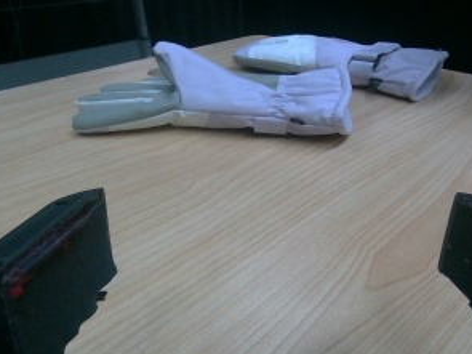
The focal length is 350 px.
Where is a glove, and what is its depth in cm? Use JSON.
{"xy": [202, 96], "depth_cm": 29.0}
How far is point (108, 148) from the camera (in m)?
0.288
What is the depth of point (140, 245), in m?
0.189
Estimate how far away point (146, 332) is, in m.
0.146
